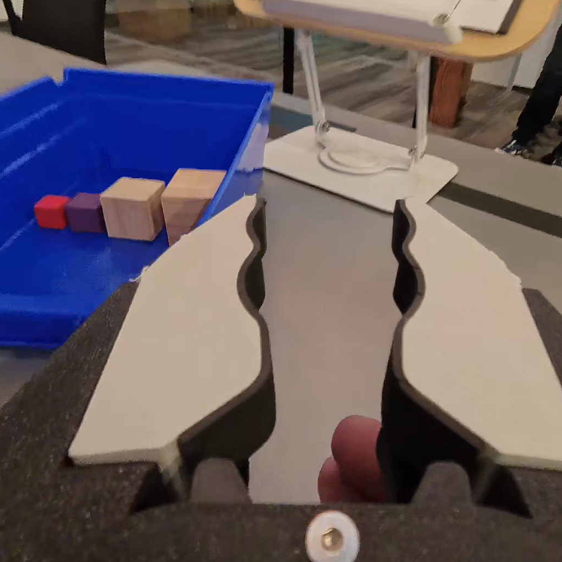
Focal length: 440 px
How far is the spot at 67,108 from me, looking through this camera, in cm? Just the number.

45.6

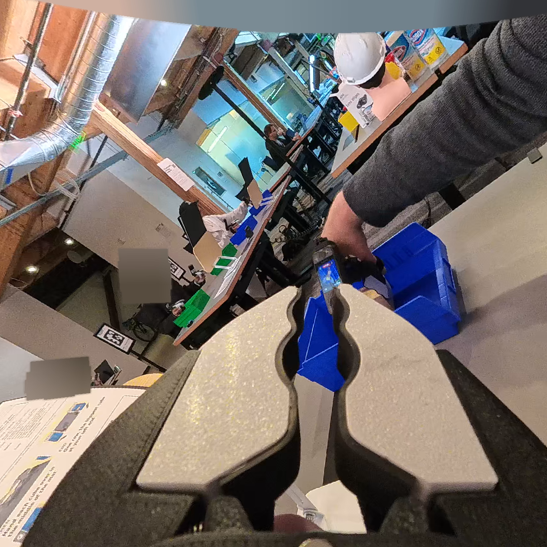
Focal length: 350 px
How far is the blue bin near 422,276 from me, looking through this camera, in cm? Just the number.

65.0

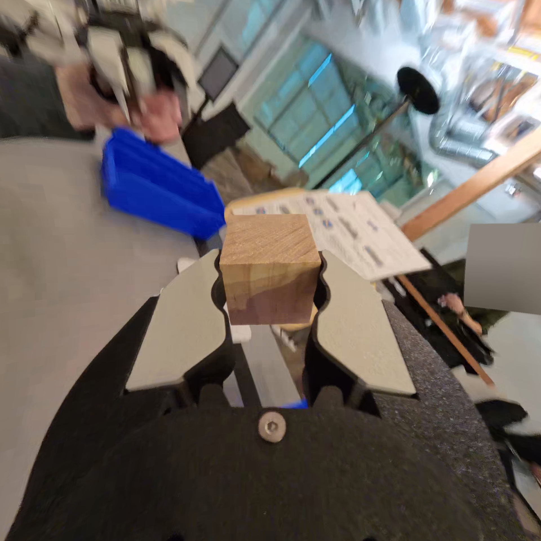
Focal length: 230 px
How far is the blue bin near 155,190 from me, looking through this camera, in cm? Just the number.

49.9

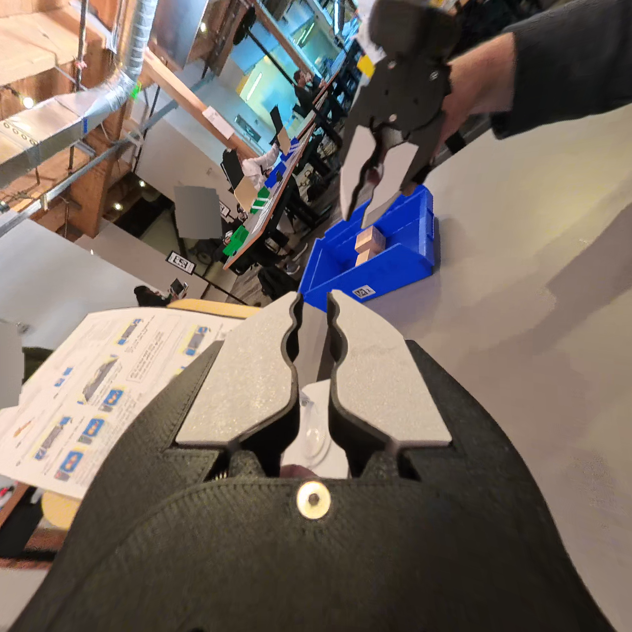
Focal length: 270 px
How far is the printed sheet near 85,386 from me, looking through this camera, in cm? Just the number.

40.9

